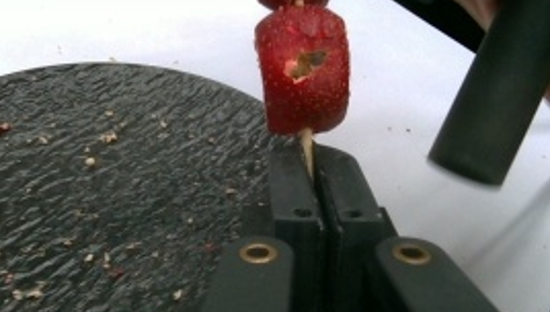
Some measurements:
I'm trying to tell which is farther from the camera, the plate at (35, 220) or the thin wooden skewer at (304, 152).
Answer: the plate
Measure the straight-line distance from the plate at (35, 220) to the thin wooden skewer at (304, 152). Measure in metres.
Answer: 0.131 m
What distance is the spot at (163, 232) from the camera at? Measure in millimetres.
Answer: 193 mm
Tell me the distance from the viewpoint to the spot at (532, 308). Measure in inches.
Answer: 9.0 in
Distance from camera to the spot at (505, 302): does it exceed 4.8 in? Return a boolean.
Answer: true
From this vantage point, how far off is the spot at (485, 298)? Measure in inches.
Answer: 2.4 in
